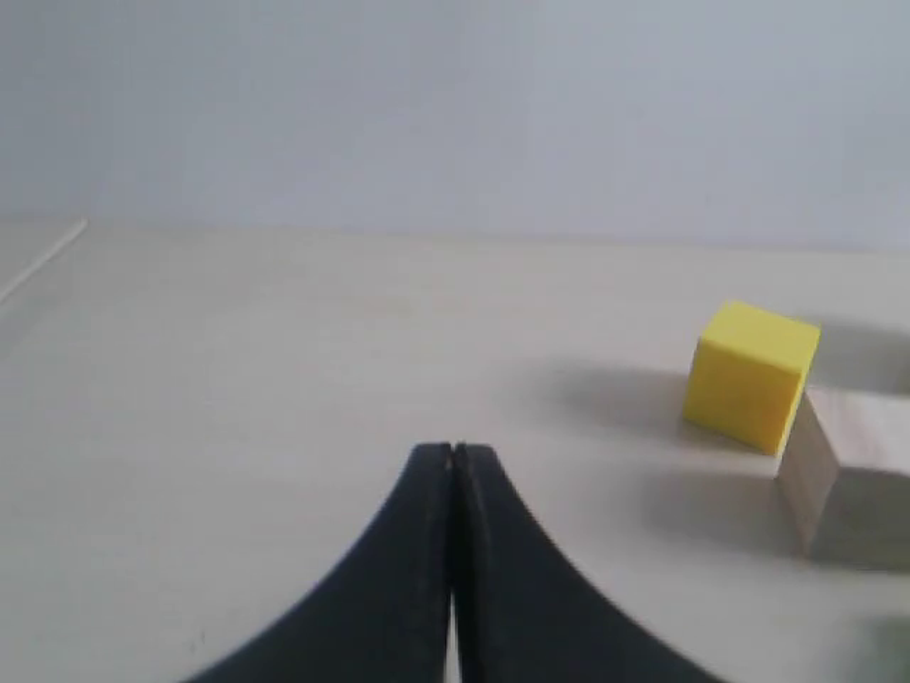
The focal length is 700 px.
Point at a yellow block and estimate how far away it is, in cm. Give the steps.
Pixel: (754, 355)
Endpoints: (728, 434), (768, 312)
Size in the image = sqrt((768 - 728)**2 + (434 - 312)**2) = 128 px
True size ~ 8.3 cm
Depth = focal length * true size / size in the image = 700 * 8.3 / 128 = 45.4 cm
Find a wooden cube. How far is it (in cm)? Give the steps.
Pixel: (845, 463)
Endpoints: (843, 392), (843, 562)
Size in the image = 562 - 392 = 170 px
True size ~ 8.7 cm
Depth = focal length * true size / size in the image = 700 * 8.7 / 170 = 35.8 cm
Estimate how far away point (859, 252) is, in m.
0.688
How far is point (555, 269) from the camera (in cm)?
64.0
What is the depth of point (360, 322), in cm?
54.9
